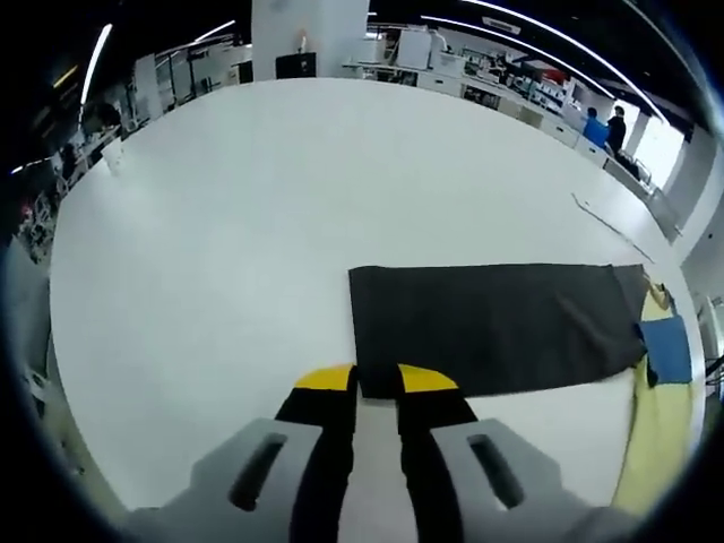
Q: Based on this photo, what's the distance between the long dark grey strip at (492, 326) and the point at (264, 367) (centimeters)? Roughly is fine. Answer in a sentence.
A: As the crow flies, the long dark grey strip at (492, 326) to the point at (264, 367) is 15cm.
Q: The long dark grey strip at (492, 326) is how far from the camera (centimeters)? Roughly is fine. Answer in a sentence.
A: From the lens, the long dark grey strip at (492, 326) is about 15cm away.
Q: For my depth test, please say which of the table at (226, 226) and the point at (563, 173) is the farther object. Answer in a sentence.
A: Of the two, the table at (226, 226) and the point at (563, 173), the farther is the point at (563, 173).
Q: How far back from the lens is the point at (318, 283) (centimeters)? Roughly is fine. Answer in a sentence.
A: Seen from the camera, the point at (318, 283) lies at a depth of 17cm.
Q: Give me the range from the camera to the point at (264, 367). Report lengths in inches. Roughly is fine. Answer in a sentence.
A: From the viewpoint of this photo, the point at (264, 367) is 5in away.
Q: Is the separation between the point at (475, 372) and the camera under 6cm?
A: no
